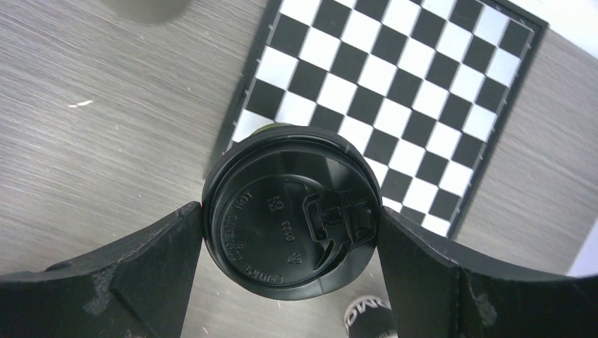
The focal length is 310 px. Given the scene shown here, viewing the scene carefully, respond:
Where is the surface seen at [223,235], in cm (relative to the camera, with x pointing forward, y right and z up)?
(13.4, -3.1, -2.8)

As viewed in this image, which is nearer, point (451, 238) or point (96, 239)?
point (96, 239)

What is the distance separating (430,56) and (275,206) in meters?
0.31

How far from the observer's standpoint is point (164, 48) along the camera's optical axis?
0.33 m

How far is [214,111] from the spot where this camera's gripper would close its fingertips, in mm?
228

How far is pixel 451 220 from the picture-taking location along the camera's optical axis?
1.249 feet

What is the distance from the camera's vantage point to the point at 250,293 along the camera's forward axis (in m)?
0.38

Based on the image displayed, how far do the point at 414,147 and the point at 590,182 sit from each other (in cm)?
29.0

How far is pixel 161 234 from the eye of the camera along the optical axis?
0.10 metres

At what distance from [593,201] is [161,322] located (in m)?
0.58

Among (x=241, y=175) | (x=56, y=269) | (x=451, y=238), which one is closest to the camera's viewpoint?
(x=56, y=269)

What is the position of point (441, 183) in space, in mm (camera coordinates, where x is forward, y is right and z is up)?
(371, 178, -13)

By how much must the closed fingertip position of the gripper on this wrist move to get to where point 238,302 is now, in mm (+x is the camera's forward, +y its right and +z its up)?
(227, -68, -143)

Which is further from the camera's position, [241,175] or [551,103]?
[551,103]

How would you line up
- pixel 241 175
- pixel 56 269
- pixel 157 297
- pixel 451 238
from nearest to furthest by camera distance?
pixel 56 269
pixel 157 297
pixel 241 175
pixel 451 238

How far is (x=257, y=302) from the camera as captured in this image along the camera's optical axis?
0.38 meters

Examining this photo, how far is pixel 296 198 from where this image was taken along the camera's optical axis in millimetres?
133

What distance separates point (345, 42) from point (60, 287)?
0.34 m

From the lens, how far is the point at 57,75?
0.31 meters

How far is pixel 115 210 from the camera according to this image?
0.34 m

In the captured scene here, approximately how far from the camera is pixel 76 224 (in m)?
0.34

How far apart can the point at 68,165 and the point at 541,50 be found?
585mm

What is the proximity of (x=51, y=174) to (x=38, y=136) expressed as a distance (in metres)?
0.04

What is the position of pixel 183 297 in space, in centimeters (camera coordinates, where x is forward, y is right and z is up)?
(12.0, -4.4, -4.9)

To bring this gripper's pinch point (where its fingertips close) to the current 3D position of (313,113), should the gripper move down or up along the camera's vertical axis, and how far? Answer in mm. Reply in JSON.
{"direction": "up", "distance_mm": 84}

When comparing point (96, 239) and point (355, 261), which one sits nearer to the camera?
point (355, 261)

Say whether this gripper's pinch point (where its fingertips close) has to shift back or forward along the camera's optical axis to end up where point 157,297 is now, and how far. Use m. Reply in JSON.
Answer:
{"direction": "back", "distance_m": 0.053}
